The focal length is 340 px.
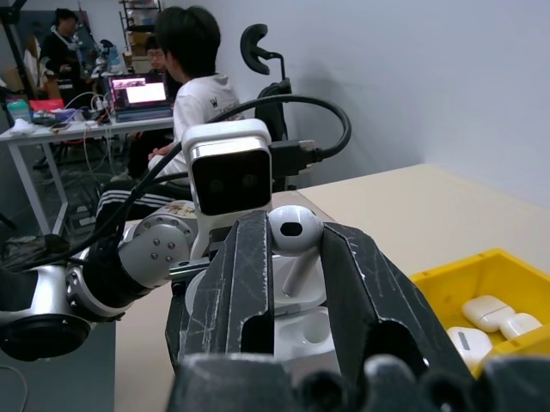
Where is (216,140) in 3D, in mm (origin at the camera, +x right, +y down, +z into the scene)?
(-27, -33, 168)

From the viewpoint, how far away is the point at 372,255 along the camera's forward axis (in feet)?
0.244

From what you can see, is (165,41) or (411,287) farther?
(165,41)

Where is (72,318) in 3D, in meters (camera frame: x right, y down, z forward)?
(-0.163, 0.093, 0.276)

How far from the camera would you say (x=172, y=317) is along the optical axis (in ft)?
0.585

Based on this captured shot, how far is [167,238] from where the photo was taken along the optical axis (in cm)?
25.9

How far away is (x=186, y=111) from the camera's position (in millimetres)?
1064

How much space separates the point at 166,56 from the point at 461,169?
0.945 metres

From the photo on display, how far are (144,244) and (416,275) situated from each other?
271 mm

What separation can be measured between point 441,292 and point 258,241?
0.353 m

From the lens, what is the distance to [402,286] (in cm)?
6.7

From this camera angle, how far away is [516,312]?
0.386 meters

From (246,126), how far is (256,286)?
0.123m

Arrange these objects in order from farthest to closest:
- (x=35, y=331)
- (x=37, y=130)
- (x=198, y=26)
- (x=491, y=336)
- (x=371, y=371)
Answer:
(x=37, y=130) → (x=198, y=26) → (x=491, y=336) → (x=35, y=331) → (x=371, y=371)

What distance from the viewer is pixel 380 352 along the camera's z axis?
63 mm

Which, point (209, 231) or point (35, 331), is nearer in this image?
point (209, 231)

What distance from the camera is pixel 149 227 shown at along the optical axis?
26.3 centimetres
